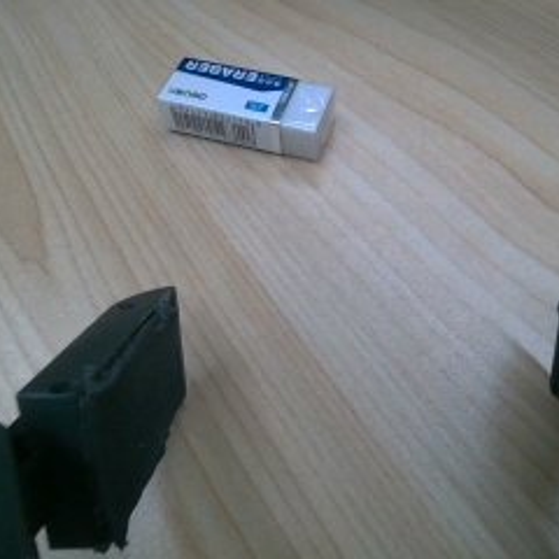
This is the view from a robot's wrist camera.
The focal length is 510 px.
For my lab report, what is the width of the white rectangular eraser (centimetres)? 1.9 centimeters
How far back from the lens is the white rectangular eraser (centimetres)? 12.6 centimeters
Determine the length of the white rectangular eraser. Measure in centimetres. 4.4 centimeters
